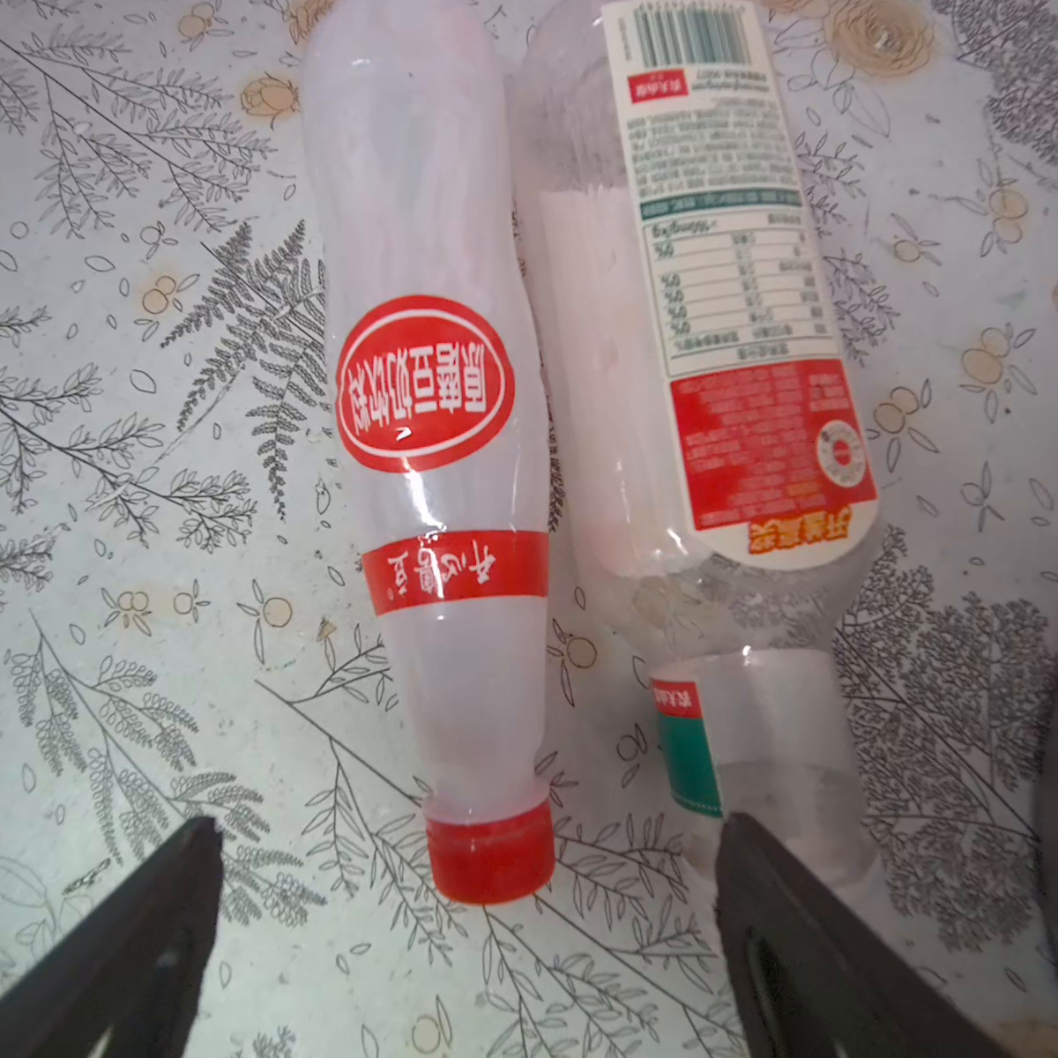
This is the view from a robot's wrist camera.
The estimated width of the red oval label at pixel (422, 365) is 4.0 cm.
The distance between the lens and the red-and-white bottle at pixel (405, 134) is 13.9 cm.
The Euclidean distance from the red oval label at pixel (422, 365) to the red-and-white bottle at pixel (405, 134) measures 5.4 cm.
